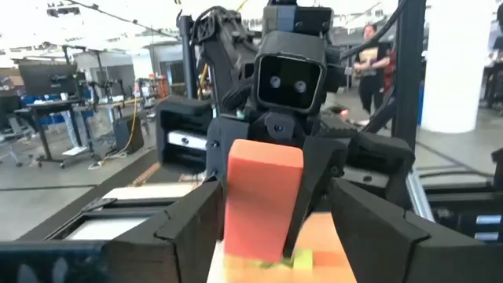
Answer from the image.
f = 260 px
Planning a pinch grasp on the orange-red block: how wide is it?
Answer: 0.029 m
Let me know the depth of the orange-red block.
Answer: 0.102 m
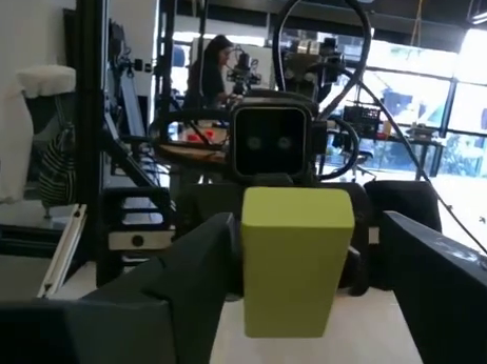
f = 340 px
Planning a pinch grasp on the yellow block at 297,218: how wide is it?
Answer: 0.029 m
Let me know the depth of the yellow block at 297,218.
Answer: 0.092 m
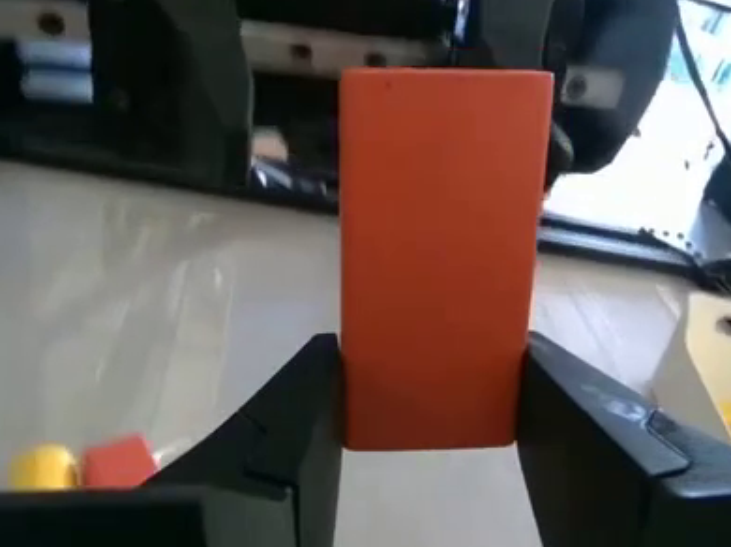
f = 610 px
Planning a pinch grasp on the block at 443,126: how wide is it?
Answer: 0.028 m
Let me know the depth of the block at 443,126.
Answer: 0.084 m
